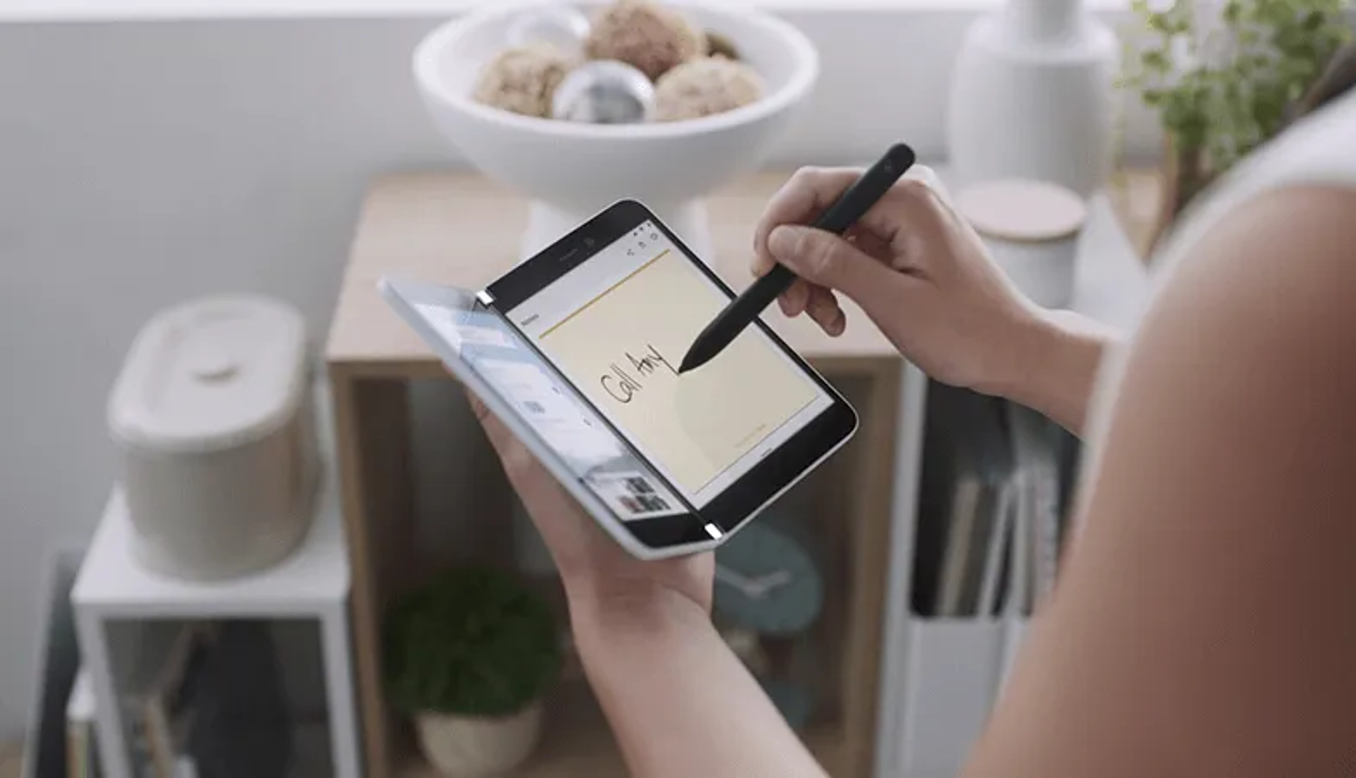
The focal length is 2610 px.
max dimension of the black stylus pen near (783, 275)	15 cm
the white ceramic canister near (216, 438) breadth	18 cm
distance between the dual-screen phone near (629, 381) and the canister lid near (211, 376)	46 cm
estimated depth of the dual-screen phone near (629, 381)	127 cm
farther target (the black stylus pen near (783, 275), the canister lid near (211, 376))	The canister lid
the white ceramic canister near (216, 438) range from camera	158 cm
